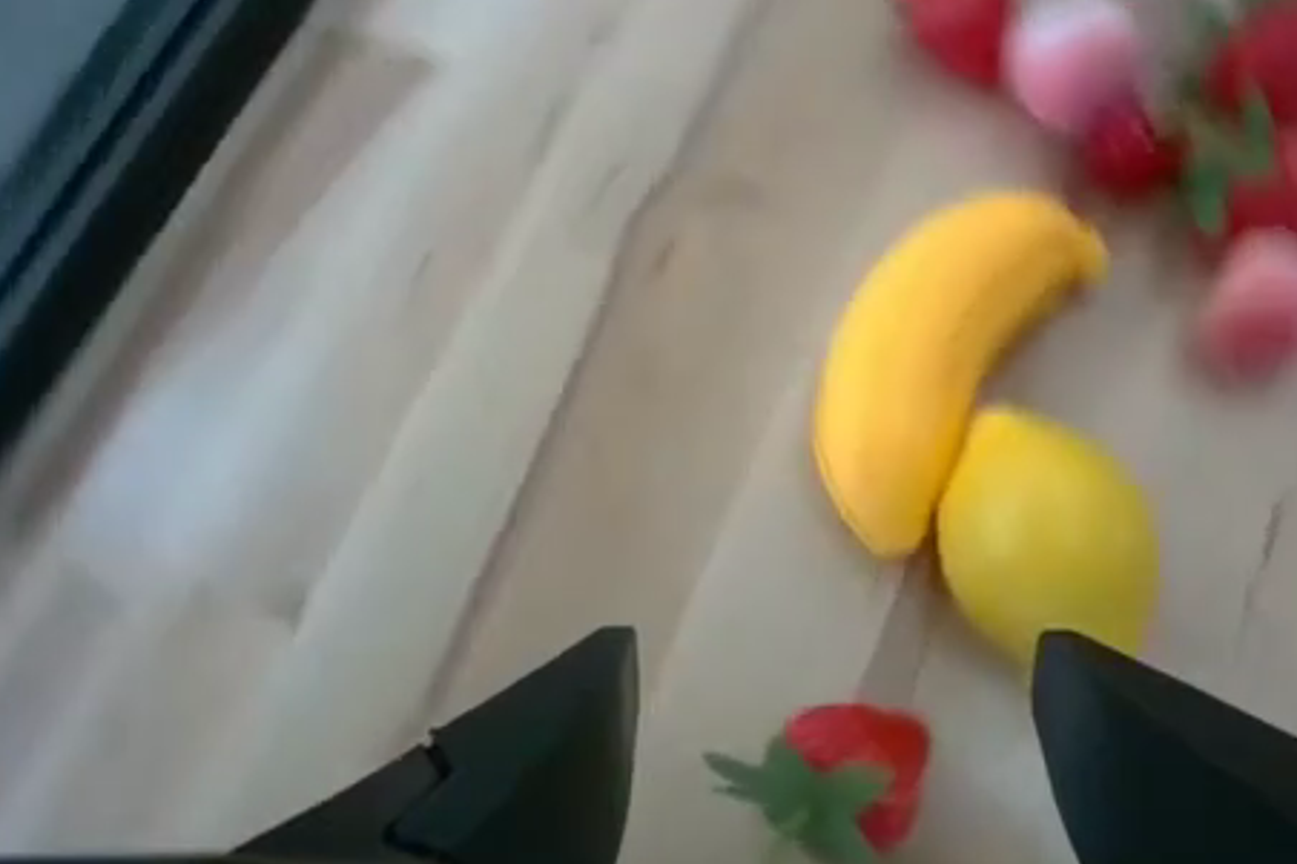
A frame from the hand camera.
Which do you think is wider in real life, the lemon or the little red strawberry located at [1132, 156]? -> the lemon
So if the small strawberry located at [833, 785] were to go to where the little red strawberry located at [1132, 156] is, what's that move in the camera's left/right, up/down and forward/back? Answer in centimetres. No need to be exact. -> right: 8 centimeters / up: 14 centimeters / forward: 3 centimeters
How should the banana located at [991, 262] be displaced, using the camera's left/right, up/down and forward/back directions, so that it sits where the small strawberry located at [833, 785] is? Answer in centimetres. No need to be exact. -> left: 4 centimeters / down: 11 centimeters / back: 1 centimeter
